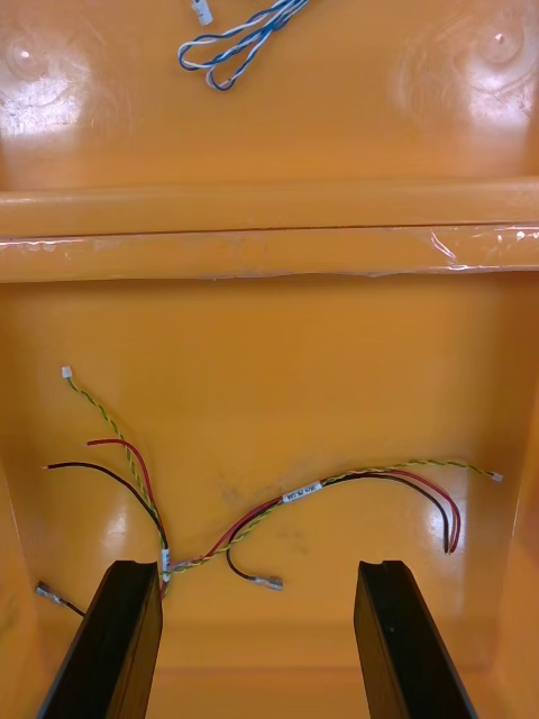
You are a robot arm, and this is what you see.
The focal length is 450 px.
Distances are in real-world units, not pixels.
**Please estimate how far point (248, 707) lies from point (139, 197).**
0.308 metres.

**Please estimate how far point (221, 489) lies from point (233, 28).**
0.229 metres.

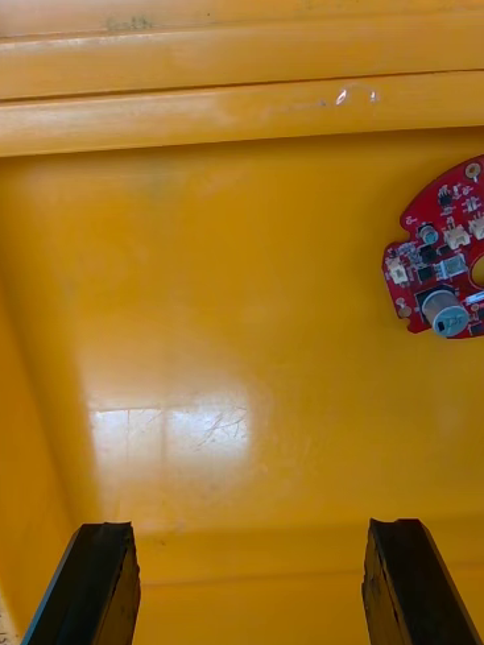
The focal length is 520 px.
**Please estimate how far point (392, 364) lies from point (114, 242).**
0.146 metres.

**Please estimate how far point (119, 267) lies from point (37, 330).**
0.054 metres.

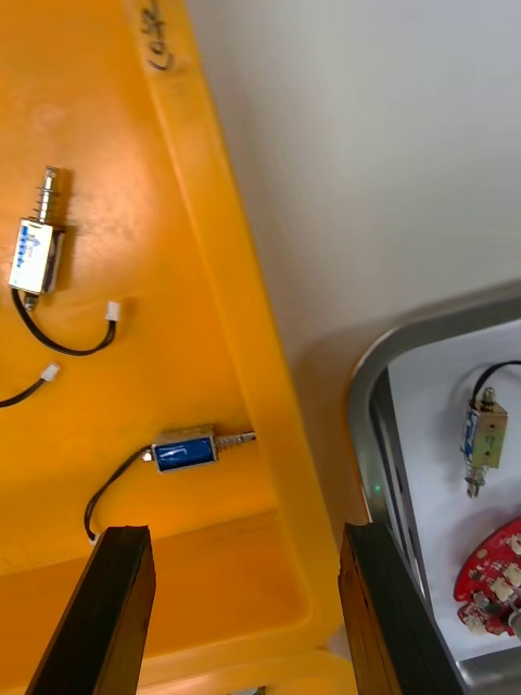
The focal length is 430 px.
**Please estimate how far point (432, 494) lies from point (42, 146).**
0.256 metres.

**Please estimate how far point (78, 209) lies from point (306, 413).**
0.145 metres.

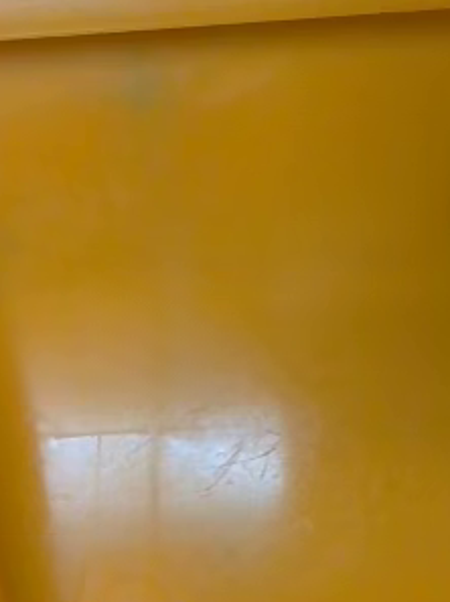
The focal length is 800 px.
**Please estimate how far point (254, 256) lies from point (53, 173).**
0.063 metres.

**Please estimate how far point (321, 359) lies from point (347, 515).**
0.066 metres.

